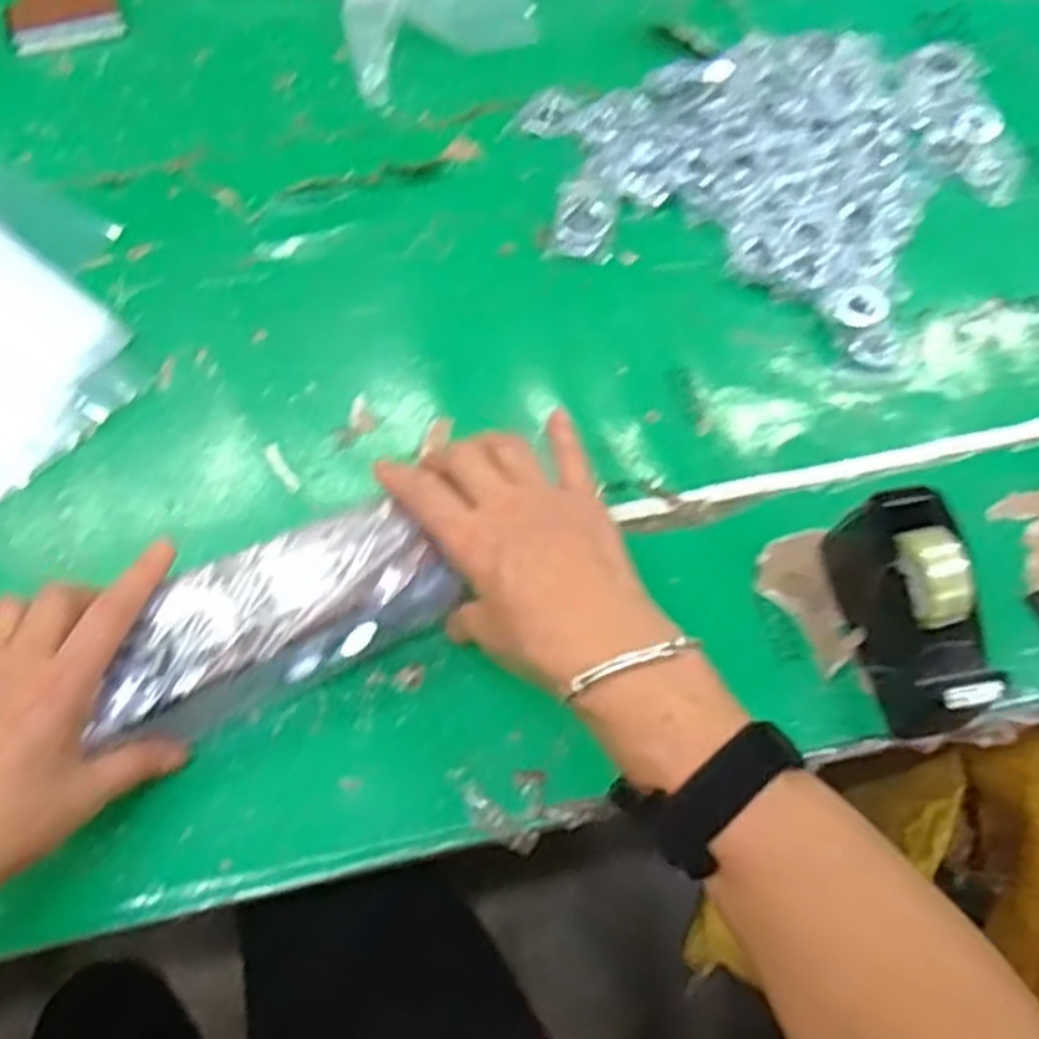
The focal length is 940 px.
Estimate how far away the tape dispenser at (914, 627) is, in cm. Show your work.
Endpoints: (873, 494), (956, 730)
Physical span ~ 12.7 cm
Span in pixels = sqrt((956 - 873)**2 + (730 - 494)**2) = 250 px
Distance from the camera = focal length * physical span / span in pixels = 940 * 12.7 / 250 = 47.8 cm
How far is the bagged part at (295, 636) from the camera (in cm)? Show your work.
Endpoints: (82, 741), (451, 564)
Physical span ~ 20.7 cm
Span in pixels = sqrt((451 - 82)**2 + (741 - 564)**2) = 409 px
Distance from the camera = focal length * physical span / span in pixels = 940 * 20.7 / 409 = 47.6 cm
